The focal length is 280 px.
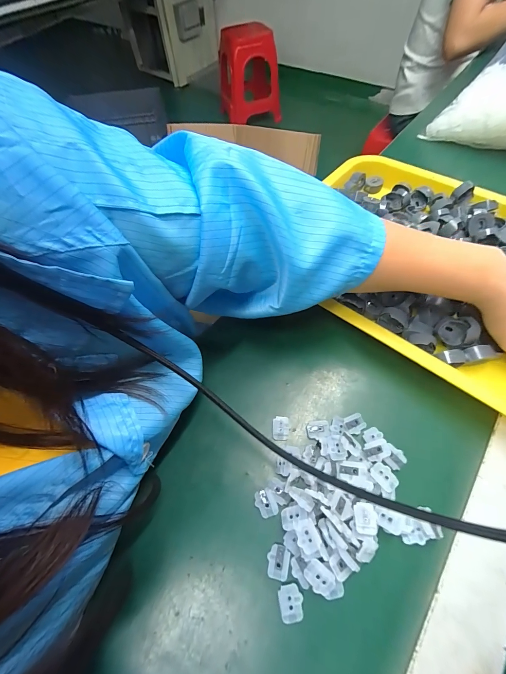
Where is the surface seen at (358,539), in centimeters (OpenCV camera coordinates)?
(8.2, 15.8, 21.9)

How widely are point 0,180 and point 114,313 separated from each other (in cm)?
8.2

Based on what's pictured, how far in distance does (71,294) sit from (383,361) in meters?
0.287

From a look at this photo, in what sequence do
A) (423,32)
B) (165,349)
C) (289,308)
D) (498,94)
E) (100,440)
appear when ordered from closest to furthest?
(100,440), (165,349), (289,308), (498,94), (423,32)

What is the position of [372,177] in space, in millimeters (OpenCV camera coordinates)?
(191, -254, 449)

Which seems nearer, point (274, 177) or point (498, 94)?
point (274, 177)

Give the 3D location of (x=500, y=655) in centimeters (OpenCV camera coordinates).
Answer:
(16.8, 21.6, 19.1)

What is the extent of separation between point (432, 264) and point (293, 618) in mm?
296

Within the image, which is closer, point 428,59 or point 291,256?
point 291,256

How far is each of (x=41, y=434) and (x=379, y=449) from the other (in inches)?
10.56

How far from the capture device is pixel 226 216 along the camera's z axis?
19.5cm

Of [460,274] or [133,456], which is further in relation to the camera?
[460,274]

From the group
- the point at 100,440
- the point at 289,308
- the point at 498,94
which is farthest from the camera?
the point at 498,94

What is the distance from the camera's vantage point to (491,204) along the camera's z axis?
0.362 metres

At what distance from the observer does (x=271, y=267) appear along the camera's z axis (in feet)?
0.793

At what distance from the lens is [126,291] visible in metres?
0.168

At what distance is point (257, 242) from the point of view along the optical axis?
21.9 centimetres

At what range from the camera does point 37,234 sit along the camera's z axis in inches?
5.57

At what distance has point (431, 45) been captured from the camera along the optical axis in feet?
2.662

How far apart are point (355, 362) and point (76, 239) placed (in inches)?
10.76

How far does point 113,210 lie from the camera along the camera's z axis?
0.163 m

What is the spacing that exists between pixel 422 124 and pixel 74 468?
0.760 metres

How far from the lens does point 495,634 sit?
19.7 cm
